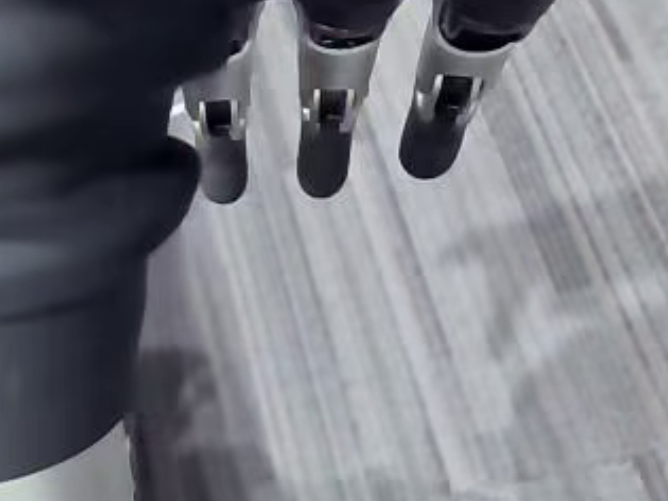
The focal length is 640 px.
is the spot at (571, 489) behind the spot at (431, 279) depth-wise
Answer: No.
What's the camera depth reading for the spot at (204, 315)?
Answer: 669 millimeters.
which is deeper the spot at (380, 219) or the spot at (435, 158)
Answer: The spot at (380, 219).
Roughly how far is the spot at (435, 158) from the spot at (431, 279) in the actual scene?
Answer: 449 millimeters.
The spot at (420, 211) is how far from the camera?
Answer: 659 millimeters.
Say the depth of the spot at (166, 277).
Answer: 695 millimeters.
